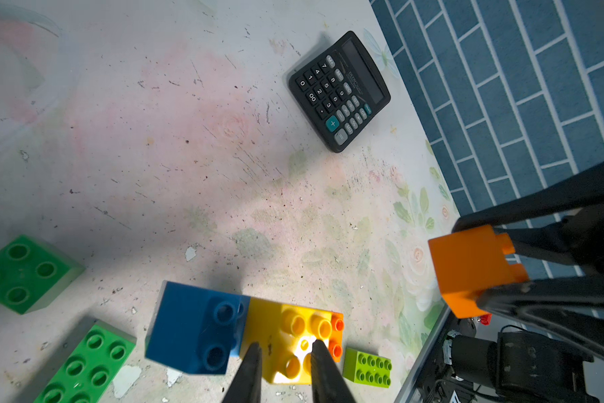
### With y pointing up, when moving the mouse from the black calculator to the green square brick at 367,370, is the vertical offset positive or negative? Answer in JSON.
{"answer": "negative"}

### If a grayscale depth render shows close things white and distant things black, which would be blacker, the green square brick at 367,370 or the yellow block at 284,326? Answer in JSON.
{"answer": "the green square brick"}

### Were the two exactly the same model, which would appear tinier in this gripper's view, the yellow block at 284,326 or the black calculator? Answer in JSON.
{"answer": "the black calculator"}

